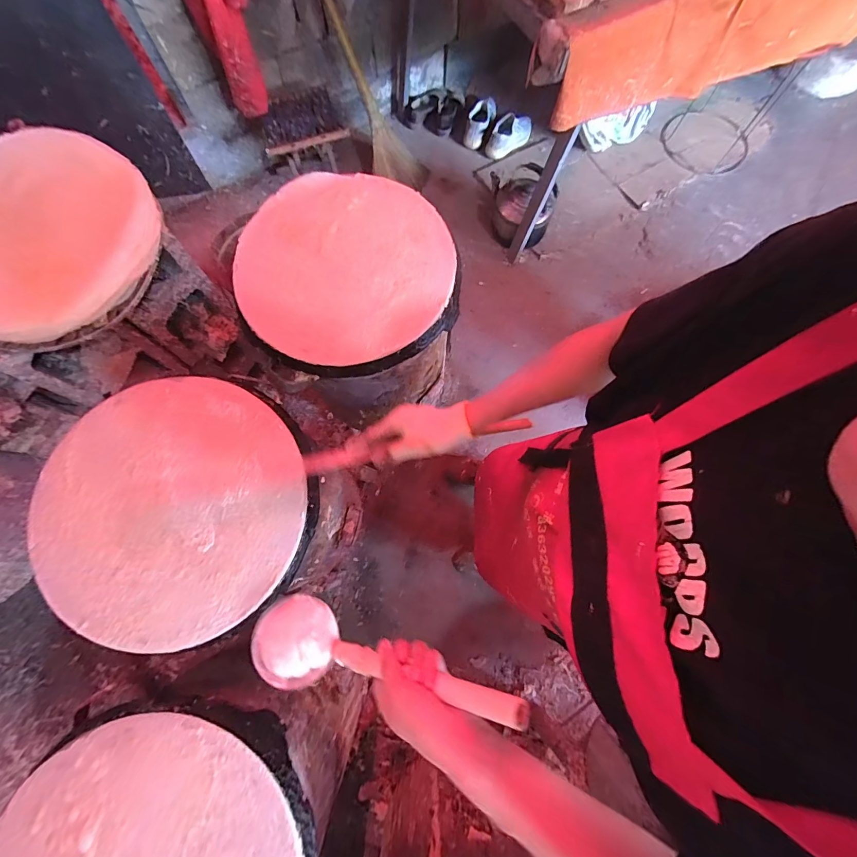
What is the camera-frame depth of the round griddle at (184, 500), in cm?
55.5
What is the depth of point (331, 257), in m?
0.65
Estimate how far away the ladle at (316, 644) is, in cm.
38.6
